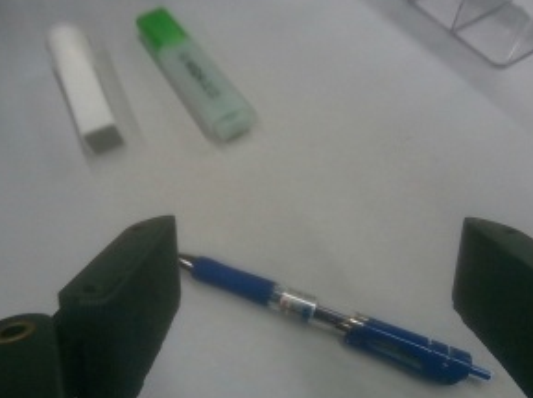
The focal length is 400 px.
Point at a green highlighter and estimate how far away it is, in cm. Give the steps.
Pixel: (213, 100)
Opposite edges: (175, 87), (210, 60)
Span in pixels = sqrt((210 - 175)^2 + (87 - 60)^2) = 44 px
Physical span: about 2.7 cm
Depth = focal length * physical span / span in pixels = 400 * 2.7 / 44 = 24.5 cm
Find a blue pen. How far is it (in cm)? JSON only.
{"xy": [417, 354], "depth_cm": 16.2}
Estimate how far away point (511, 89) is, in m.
0.242
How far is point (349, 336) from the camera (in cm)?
16.9
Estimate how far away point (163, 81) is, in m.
0.255
